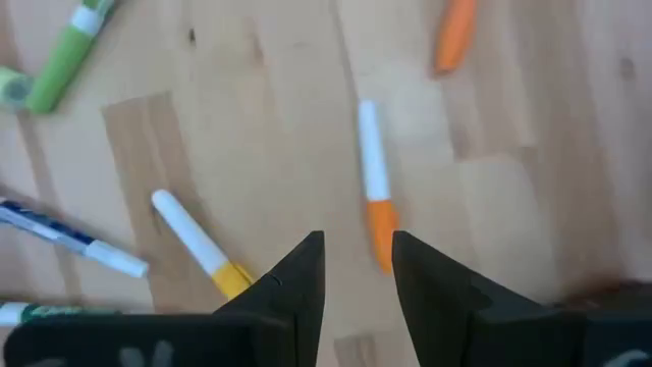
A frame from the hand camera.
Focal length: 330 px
- To get the pale green marker at (x=68, y=54) sliding away from the orange-and-white marker at (x=383, y=218), which side of it do I hit, right or left, camera view?
- right
- Scanning the picture right to left like Arabic text, which would you reach first, the orange-and-white marker at (x=383, y=218) or the pale green marker at (x=68, y=54)?
- the orange-and-white marker
